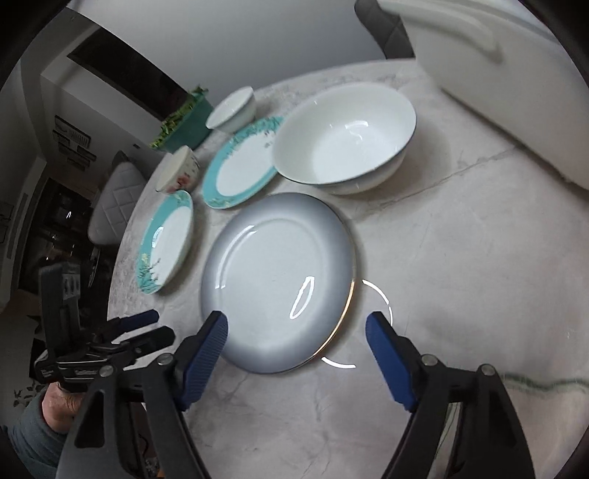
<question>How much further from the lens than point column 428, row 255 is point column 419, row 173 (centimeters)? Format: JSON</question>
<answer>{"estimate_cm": 3.2}</answer>
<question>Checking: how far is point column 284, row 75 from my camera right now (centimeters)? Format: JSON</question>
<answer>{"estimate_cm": 83.0}</answer>
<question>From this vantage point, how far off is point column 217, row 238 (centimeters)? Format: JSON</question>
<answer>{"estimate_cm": 33.9}</answer>
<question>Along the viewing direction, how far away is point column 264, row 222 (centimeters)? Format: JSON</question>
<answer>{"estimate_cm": 30.1}</answer>
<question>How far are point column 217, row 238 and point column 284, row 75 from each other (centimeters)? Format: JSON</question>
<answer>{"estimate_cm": 96.5}</answer>
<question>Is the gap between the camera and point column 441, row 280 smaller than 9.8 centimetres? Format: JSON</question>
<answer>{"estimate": false}</answer>
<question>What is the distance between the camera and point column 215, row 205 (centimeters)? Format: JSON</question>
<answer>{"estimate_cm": 37.2}</answer>
